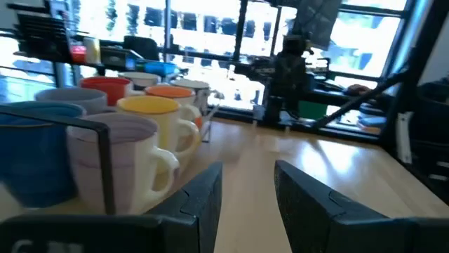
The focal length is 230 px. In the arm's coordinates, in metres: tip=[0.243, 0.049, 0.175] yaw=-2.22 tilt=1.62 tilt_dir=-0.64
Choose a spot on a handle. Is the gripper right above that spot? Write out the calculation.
Handle: at (186, 124)
Going straight down, the gripper lands: below the picture
Offset right in the picture ≈ -0.064 m
Offset up in the picture ≈ 0.208 m
Picture right, in the arm's axes = (cos(yaw), sin(yaw)) = (cos(-2.22), sin(-2.22)) = (-0.605, -0.797)
Picture up, in the arm's axes = (-sin(yaw), cos(yaw)) = (0.797, -0.605)
Move = offset right × picture right + offset up × picture up = -0.064 × (-0.605, -0.797) + 0.208 × (0.797, -0.605) = (0.204, -0.075) m
New position = tip + move = (0.243, 0.049) + (0.204, -0.075) = (0.447, -0.026) m
Length of the move = √(0.204² + (-0.075)²) = 0.217 m
Lined up (within 0.02 m)? 0.217 ≥ 0.02, so no
